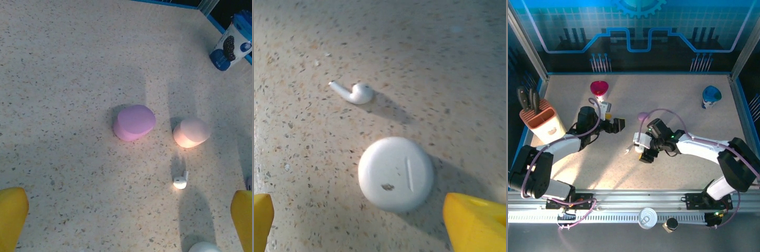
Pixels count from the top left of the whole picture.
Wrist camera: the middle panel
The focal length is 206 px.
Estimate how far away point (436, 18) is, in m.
0.173
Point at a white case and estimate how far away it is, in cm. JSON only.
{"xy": [396, 173], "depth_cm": 12.8}
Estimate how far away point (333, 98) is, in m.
0.156
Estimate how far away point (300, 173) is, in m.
0.145
